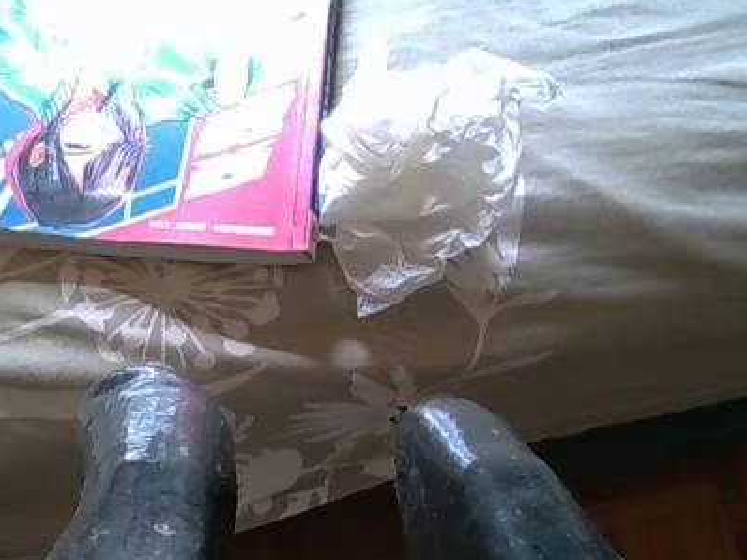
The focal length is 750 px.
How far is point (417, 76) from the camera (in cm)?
29.7
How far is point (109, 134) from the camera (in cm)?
29.2
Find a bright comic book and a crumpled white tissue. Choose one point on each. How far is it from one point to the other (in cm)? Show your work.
Bright comic book: at (147, 83), depth ≈ 29.7 cm
Crumpled white tissue: at (423, 177), depth ≈ 29.0 cm
Difference across the image ≈ 11.5 cm
Depth difference = 29.7 - 29.0 = 0.7 cm
Straight-line distance = sqrt(difference across the image^2 + depth difference^2) = sqrt(11.5^2 + 0.7^2) = 11.5 cm
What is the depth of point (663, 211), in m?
0.297
